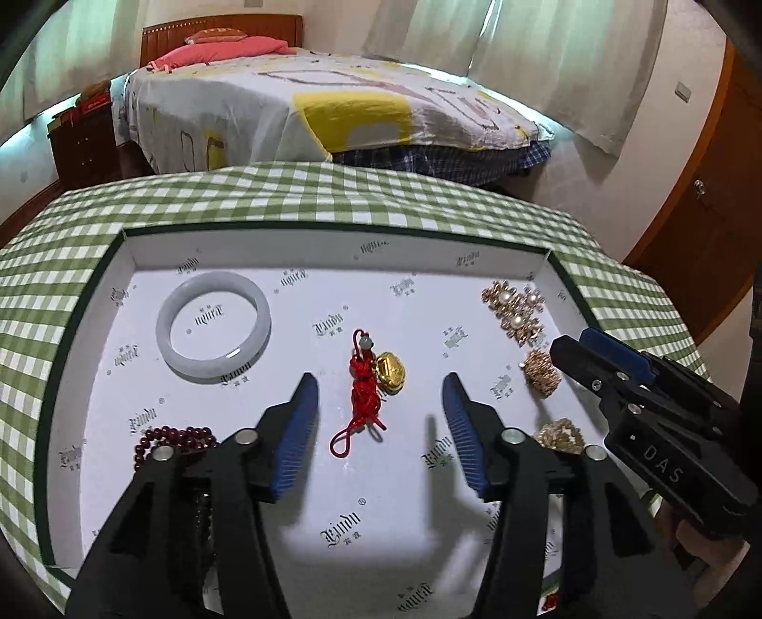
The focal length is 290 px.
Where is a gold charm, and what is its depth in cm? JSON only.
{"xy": [390, 370], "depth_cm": 14.8}
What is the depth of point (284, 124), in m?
0.289
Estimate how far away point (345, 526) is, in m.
0.099
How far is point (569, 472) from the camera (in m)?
0.061
